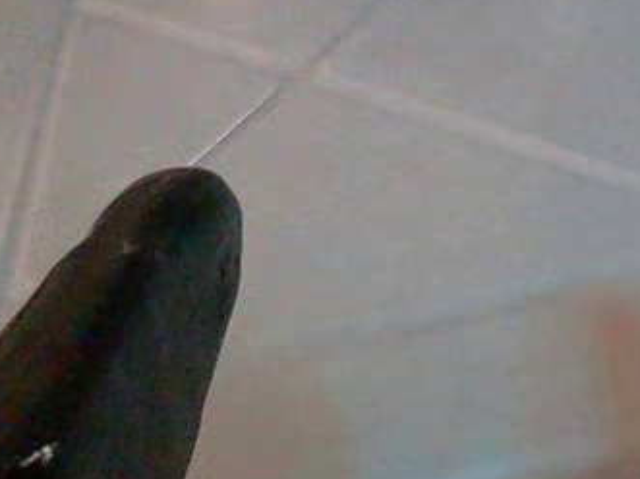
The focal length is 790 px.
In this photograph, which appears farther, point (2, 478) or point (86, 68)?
point (86, 68)

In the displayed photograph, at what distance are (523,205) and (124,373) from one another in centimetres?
10.4

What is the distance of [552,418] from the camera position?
0.12 metres

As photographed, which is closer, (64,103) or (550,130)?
(550,130)

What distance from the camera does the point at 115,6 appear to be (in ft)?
0.84

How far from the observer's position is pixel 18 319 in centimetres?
7.7

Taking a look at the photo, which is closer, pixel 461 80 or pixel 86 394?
pixel 86 394

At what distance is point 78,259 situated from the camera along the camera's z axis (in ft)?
0.27

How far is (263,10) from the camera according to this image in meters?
0.24

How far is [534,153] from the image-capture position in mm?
168

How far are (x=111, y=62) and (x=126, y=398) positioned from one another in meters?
0.17

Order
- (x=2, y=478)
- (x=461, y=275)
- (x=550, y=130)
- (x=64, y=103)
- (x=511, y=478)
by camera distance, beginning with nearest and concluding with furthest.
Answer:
1. (x=2, y=478)
2. (x=511, y=478)
3. (x=461, y=275)
4. (x=550, y=130)
5. (x=64, y=103)

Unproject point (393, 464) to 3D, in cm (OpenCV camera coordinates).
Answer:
(1.1, 3.3, 11.8)

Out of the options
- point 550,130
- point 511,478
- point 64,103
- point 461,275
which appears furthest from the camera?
point 64,103

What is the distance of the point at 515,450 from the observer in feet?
0.38

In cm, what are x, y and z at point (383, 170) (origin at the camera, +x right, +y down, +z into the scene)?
(1.4, -1.5, 17.1)

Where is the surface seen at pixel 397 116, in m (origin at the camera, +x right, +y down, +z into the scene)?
(0.019, -0.029, 0.186)

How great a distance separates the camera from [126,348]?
0.07 m

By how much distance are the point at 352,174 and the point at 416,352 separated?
2.03 inches

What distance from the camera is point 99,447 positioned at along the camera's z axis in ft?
0.23

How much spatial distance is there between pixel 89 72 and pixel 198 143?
0.05 meters

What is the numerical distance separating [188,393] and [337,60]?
0.14m

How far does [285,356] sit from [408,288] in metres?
0.03
